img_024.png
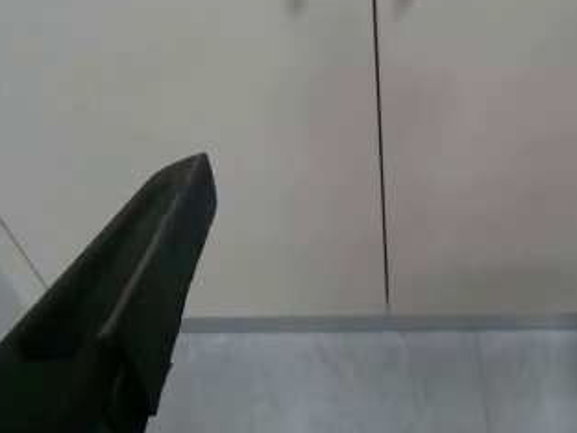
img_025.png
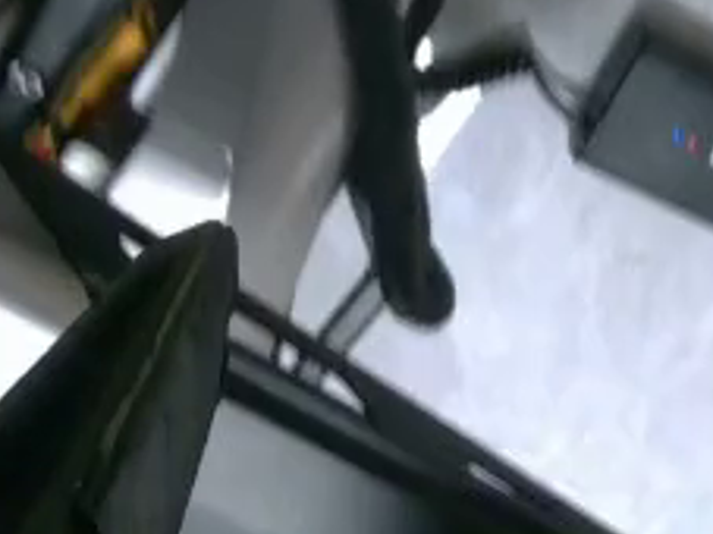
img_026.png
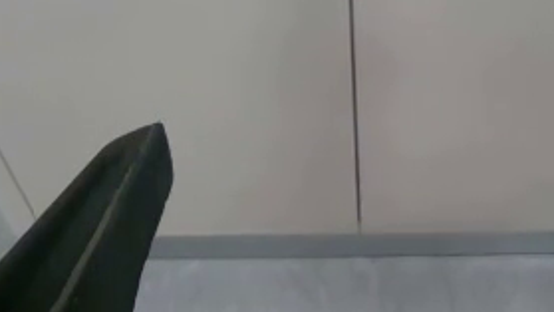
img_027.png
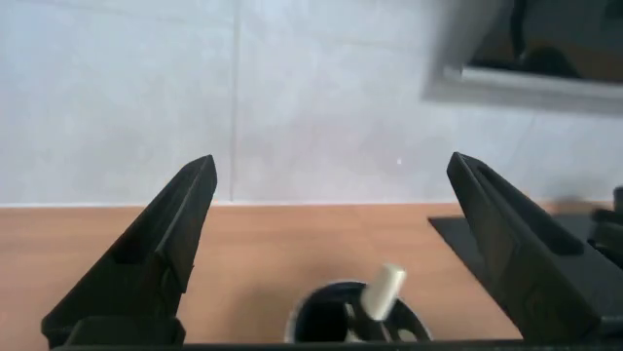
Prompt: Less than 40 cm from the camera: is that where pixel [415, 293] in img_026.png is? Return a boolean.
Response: false

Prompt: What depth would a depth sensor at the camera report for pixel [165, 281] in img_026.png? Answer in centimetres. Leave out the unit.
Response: 98.0

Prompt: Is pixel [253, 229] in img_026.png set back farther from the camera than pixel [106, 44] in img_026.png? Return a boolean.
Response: true

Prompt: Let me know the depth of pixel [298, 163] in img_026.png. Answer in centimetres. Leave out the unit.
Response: 77.4

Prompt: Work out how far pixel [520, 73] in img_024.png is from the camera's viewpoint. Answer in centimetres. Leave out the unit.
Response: 49.1

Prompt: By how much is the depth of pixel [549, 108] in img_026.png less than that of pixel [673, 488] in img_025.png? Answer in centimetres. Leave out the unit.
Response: 16.1

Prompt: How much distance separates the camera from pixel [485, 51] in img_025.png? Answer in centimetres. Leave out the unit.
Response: 64.9

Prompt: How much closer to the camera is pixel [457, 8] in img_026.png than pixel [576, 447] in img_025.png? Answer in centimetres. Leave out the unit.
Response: 21.8

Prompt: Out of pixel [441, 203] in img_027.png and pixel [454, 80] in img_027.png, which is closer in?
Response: pixel [454, 80] in img_027.png

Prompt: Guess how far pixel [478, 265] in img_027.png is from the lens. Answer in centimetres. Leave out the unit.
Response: 77.0

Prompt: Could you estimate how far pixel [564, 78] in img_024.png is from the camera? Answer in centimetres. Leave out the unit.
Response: 48.9

